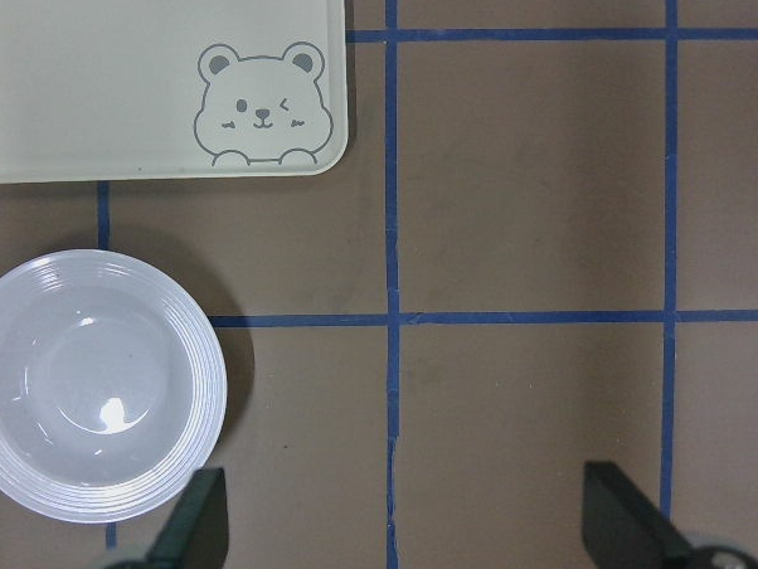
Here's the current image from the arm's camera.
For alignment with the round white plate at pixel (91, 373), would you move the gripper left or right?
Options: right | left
left
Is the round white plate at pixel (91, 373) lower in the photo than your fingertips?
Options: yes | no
no
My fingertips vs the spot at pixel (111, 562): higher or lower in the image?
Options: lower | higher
higher
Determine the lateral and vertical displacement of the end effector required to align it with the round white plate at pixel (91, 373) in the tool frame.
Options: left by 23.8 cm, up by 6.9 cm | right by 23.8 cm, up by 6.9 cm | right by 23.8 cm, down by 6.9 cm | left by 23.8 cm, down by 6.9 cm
left by 23.8 cm, down by 6.9 cm
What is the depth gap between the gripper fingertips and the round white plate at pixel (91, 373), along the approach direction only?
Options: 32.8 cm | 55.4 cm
32.8 cm
